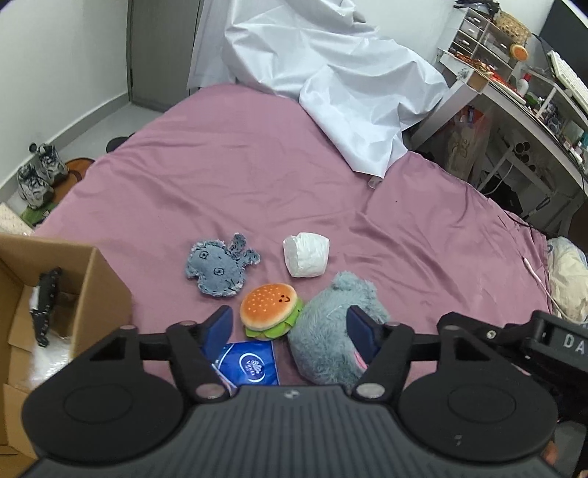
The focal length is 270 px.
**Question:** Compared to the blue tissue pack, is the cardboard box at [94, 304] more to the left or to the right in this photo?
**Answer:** Left.

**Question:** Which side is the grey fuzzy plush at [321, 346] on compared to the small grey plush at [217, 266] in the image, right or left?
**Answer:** Right.

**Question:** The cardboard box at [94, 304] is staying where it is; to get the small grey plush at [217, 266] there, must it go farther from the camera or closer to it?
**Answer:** Closer.

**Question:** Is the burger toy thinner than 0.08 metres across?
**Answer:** Yes.

